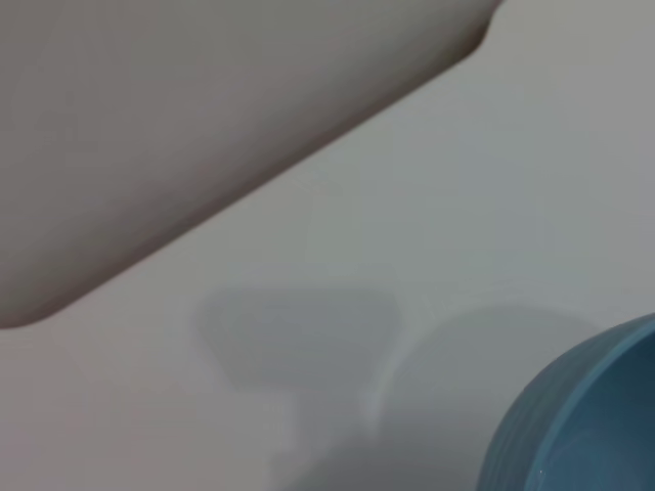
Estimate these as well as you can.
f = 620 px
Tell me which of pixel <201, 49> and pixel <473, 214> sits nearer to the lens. Pixel <201, 49>.
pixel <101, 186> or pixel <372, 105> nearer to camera Pixel <101, 186>.
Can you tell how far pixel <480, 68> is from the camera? 16.1 in.
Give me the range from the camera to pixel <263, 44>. 13.0 in.
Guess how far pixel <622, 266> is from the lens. 13.1 in.
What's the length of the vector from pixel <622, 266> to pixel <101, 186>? 11.0 in.
